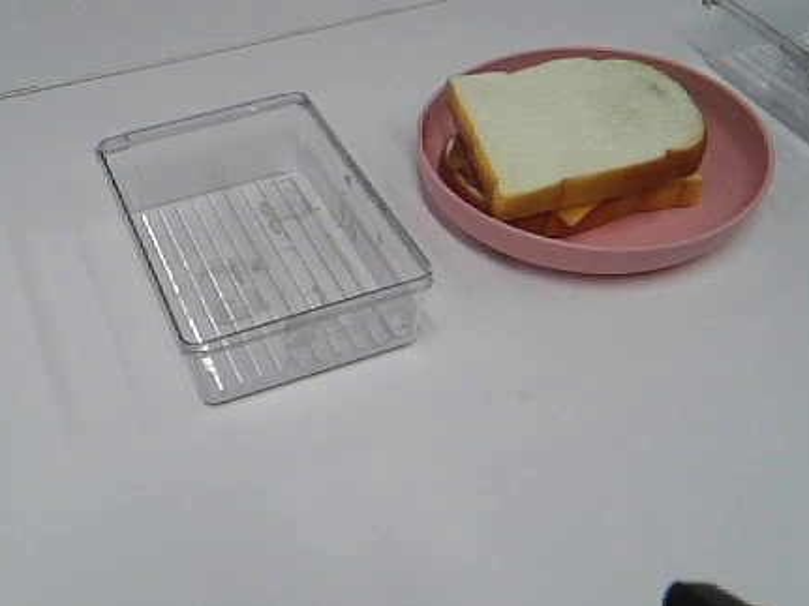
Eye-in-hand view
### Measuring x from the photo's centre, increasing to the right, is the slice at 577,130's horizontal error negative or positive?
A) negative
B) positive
B) positive

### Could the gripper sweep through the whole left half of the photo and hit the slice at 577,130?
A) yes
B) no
B) no

